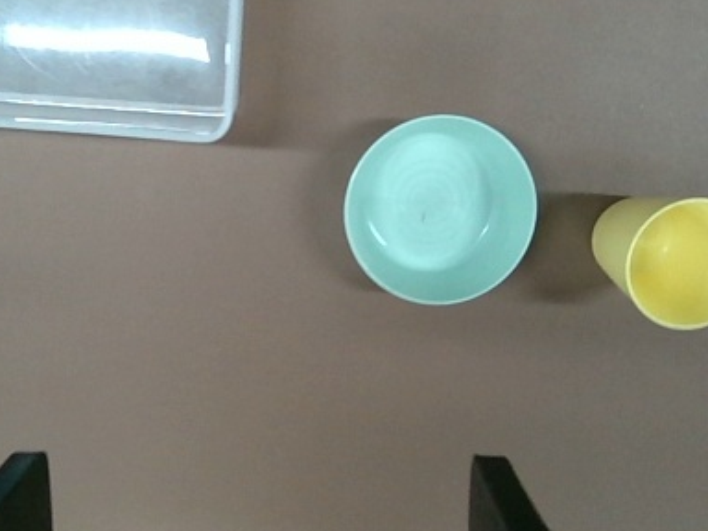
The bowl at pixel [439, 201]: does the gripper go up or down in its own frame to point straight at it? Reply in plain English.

To aim directly at the bowl at pixel [439, 201], the end effector must shift, in its own frame, up.

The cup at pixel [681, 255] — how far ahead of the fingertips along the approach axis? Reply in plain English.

Estimated 11.9 in.

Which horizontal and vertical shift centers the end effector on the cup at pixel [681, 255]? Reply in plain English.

Correction is 10.1 in to the right and 0.7 in up.

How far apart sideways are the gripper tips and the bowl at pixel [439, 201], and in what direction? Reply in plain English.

Estimate: 4.0 in to the right.

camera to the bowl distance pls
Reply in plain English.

Depth: 19.2 in.

